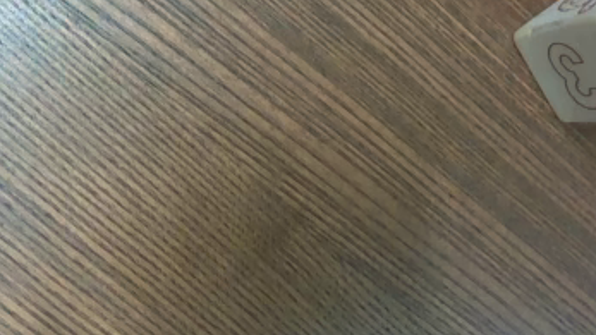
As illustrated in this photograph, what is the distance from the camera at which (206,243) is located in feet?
0.47

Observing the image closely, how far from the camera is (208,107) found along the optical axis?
142 millimetres

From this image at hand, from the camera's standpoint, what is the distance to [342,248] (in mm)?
154

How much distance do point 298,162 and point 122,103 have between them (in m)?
0.05

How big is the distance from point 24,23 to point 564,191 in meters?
0.15

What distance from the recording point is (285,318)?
0.495 ft

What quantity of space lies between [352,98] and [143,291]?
2.95 inches

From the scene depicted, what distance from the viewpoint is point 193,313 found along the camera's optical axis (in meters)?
0.14

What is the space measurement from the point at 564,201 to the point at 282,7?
9.9 centimetres

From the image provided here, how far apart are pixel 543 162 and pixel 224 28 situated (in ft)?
0.32

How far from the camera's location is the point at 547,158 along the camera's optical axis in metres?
0.17

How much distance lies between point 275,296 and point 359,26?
0.247 ft

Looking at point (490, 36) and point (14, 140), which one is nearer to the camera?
point (14, 140)

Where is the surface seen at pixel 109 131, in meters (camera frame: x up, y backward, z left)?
(0.009, -0.136, 0.048)

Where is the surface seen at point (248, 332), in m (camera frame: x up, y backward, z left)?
(-0.044, -0.148, 0.014)

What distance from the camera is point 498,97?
163 mm

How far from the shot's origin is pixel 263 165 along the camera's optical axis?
5.77 inches

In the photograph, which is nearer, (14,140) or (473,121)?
(14,140)

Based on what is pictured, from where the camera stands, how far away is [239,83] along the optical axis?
0.14 metres

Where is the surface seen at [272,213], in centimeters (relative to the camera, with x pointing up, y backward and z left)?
(-1.2, -14.8, 0.7)
